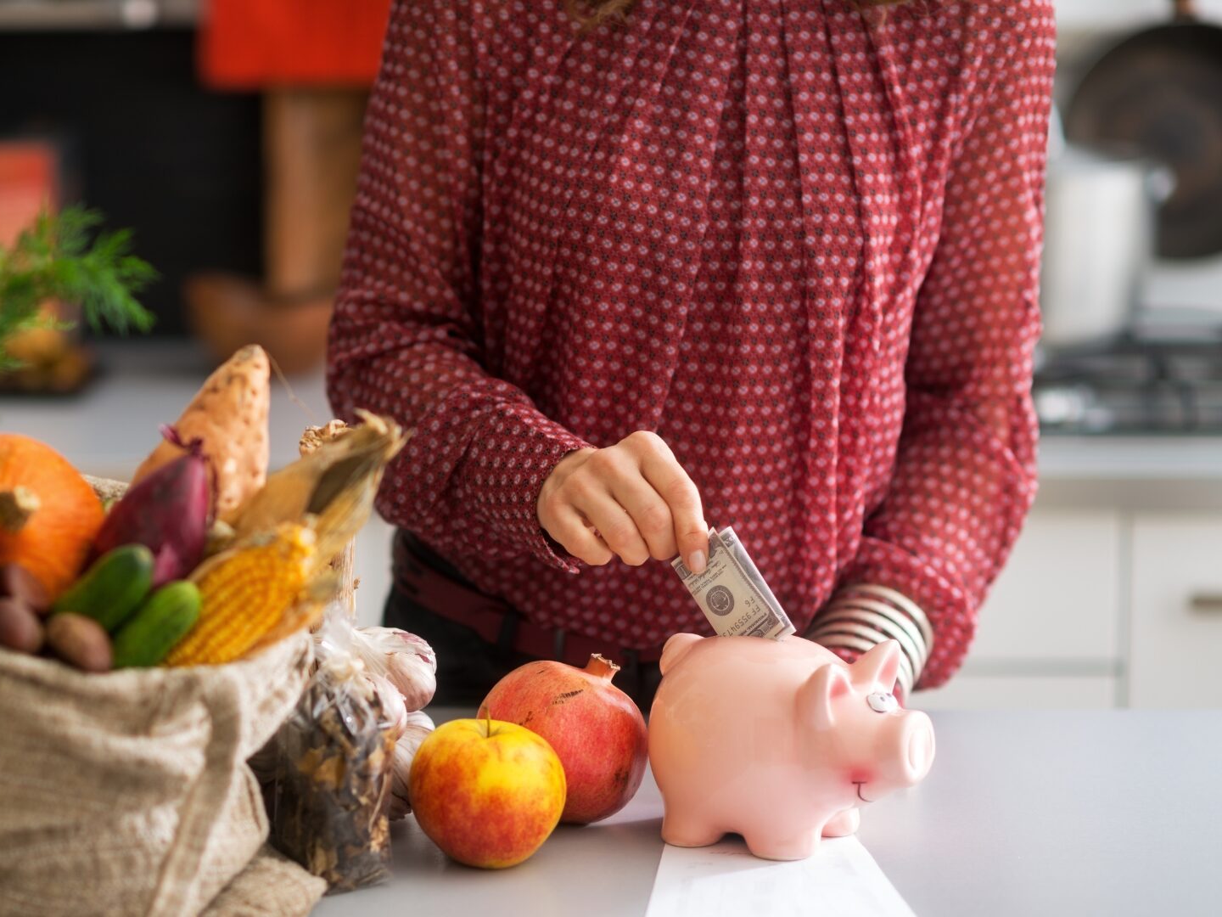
* **the corn husk depth estimate:** 126 cm.
* **farther target (the pink piggy bank, point (1099, 1)):** Point (1099, 1).
* **more distant: the metal pot at (1097, 244) or point (781, 135):** The metal pot at (1097, 244).
* **the pink piggy bank at (777, 741) → the metal pot at (1097, 244) length:** 141 cm.
* **point (637, 514) observed depth:** 139 cm.
* **sensor-to-point (151, 742) distance:** 119 cm.
